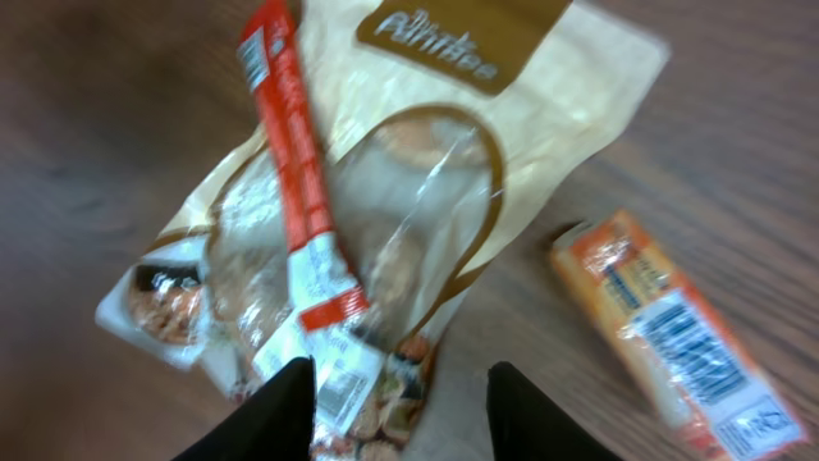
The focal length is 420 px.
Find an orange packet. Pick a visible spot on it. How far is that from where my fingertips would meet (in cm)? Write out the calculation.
Where the fingertips would meet: pixel (404, 381), depth ≈ 9.5 cm
Orange packet: pixel (704, 382), depth ≈ 10.9 cm
Ahead = object depth − fingertip depth = 10.9 − 9.5 = 1.4 cm
Right of the fingertips ≈ 7.9 cm
Down from the fingertips ≈ 0.6 cm
Total distance = √(ahead² + right² + down²) = √(1.4² + 7.9² + 0.6²) = 8.0 cm
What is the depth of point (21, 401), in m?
0.26
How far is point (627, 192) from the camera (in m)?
0.16
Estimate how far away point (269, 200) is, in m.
0.19
